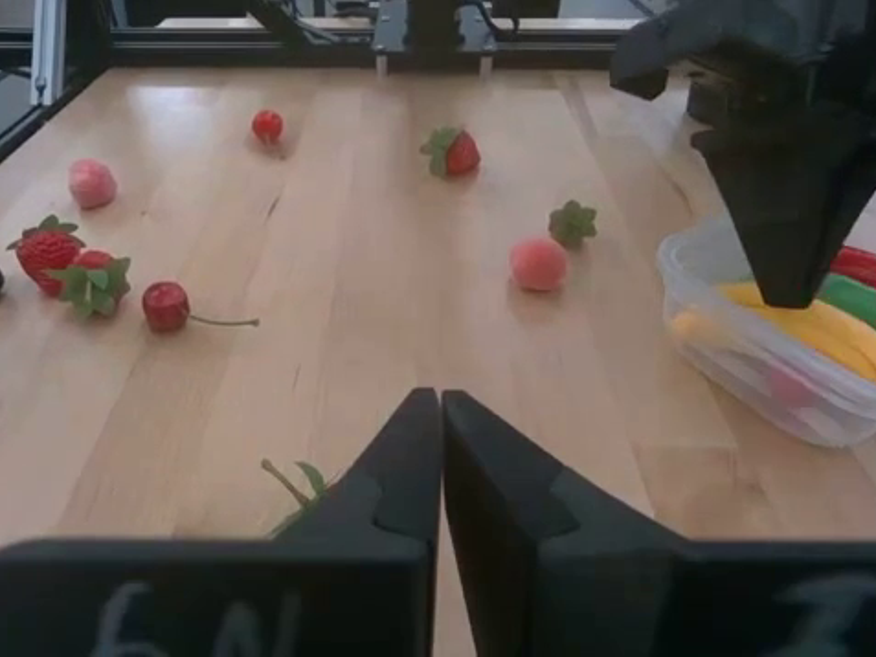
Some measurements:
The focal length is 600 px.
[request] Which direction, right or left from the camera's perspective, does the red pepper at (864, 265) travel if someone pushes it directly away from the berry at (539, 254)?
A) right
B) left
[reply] A
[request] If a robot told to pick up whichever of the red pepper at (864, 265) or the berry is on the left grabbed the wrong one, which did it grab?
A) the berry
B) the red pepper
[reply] B
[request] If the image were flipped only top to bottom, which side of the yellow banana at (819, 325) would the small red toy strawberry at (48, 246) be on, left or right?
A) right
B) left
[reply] B
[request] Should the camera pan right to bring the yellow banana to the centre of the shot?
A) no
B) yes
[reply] B
